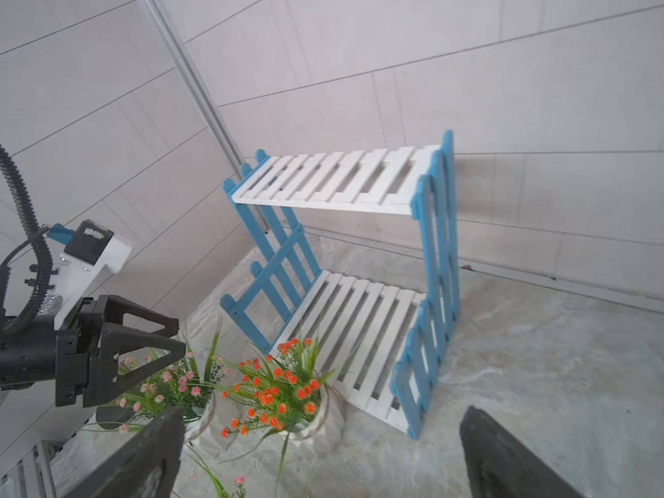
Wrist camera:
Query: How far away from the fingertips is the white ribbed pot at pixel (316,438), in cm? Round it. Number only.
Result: 33
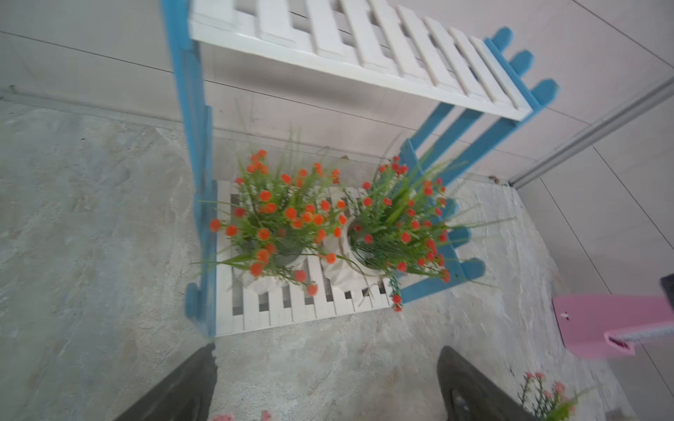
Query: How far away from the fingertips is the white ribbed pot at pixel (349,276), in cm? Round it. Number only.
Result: 23
